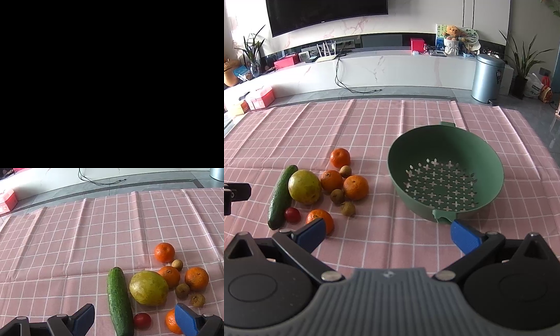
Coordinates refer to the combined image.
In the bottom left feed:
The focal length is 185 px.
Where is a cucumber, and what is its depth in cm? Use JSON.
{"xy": [120, 304], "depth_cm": 30.5}
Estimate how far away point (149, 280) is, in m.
0.298
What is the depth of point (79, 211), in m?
0.564
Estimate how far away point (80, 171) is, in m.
1.535
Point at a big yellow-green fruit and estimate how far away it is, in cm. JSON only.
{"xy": [148, 287], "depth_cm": 29.5}
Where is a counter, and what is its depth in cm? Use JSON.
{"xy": [59, 236], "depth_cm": 49.6}
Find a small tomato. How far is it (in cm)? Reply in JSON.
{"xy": [142, 321], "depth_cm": 29.8}
